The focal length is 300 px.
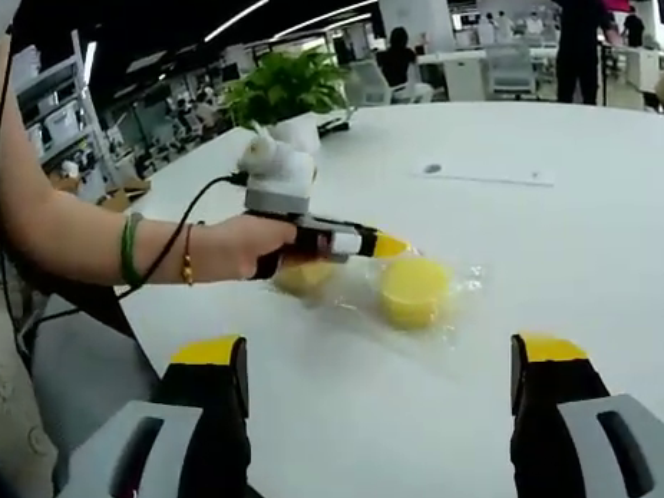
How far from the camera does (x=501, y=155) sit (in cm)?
54.3

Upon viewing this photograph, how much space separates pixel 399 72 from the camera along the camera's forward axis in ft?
8.830

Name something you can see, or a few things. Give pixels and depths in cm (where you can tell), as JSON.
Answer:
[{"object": "round block", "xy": [415, 292], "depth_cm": 30.3}, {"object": "white table", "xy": [621, 227], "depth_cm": 27.8}, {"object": "clear plastic bag", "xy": [456, 306]}, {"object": "potted plant", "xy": [284, 86], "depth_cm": 73.0}]

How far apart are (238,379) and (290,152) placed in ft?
0.773

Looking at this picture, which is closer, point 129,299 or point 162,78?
point 129,299

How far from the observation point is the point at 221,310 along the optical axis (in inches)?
16.86

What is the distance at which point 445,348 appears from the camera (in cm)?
27.5

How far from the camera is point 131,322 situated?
464 mm

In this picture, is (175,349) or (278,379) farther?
(175,349)

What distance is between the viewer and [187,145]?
16.790 feet

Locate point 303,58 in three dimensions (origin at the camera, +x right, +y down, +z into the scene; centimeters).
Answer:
(-9.8, -52.0, 71.8)

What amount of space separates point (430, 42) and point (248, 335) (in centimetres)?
541.7

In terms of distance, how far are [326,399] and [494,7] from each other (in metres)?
6.443

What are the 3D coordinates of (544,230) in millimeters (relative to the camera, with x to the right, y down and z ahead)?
(290, -18, 343)

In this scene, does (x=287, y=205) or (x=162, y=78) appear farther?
(x=162, y=78)

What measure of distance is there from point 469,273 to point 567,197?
0.776 ft

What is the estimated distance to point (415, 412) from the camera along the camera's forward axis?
234mm

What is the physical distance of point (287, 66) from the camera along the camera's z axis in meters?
0.707
